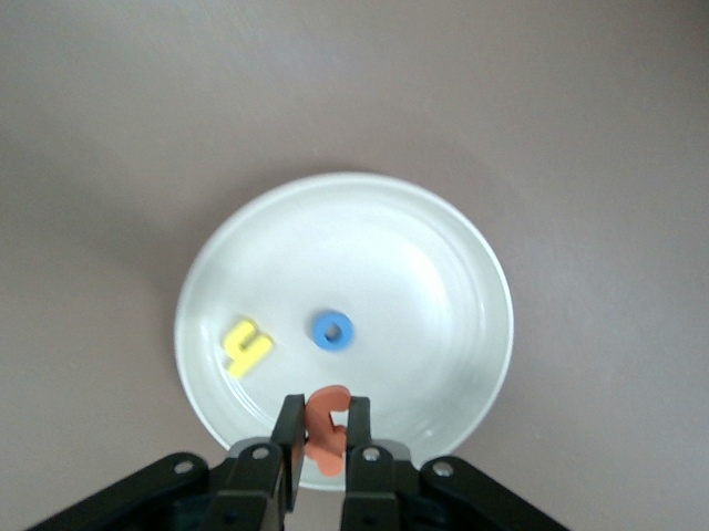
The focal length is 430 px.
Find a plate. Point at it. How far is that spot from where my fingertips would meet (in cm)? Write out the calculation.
Where the fingertips would meet: pixel (329, 423), depth ≈ 16.4 cm
Plate: pixel (368, 251), depth ≈ 25.9 cm
Ahead = object depth - fingertip depth = 25.9 - 16.4 = 9.5 cm
Right of the fingertips ≈ 1.7 cm
Down from the fingertips ≈ -6.9 cm
Distance = √(ahead² + right² + down²) = √(9.5² + 1.7² + (-6.9)²) = 11.9 cm
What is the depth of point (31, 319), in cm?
25.2
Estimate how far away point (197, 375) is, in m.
0.254
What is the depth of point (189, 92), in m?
0.234
